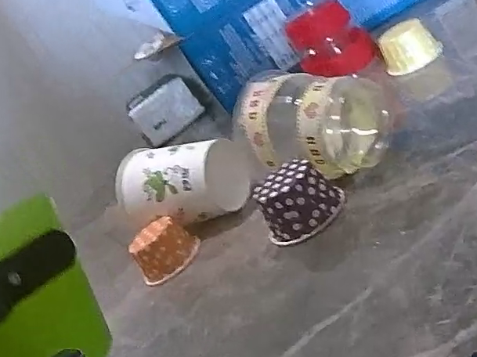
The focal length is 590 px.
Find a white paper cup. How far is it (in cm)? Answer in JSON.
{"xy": [182, 190], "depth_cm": 38.3}
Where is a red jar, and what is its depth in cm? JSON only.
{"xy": [330, 41], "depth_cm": 47.6}
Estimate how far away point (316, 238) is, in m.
0.31
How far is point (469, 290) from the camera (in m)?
0.21
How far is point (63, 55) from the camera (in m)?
0.81
